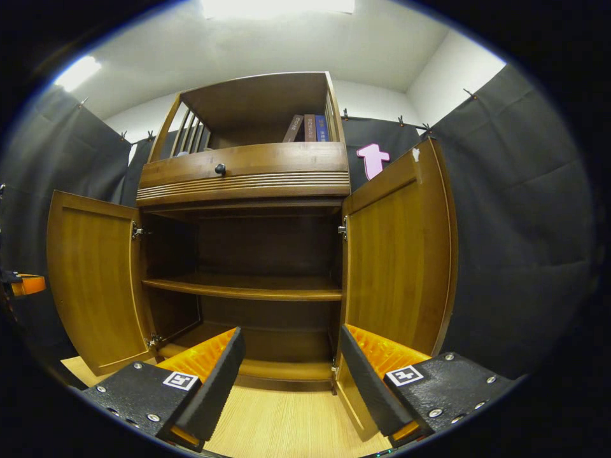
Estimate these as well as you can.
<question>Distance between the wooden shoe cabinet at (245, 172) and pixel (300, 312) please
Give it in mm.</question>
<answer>683 millimeters.</answer>
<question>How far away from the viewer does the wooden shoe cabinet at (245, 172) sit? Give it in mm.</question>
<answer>449 millimeters.</answer>
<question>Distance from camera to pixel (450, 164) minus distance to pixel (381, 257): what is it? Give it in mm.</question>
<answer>701 millimeters.</answer>
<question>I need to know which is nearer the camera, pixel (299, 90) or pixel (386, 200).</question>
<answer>Pixel (386, 200).</answer>
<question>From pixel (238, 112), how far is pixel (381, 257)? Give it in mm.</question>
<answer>966 millimeters.</answer>
